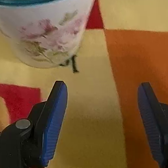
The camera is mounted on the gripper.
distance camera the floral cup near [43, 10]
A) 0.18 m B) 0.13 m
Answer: B
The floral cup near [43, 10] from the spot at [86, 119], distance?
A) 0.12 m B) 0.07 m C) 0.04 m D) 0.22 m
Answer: A
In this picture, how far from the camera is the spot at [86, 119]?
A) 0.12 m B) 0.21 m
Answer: B
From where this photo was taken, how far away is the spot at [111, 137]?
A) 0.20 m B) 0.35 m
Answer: A
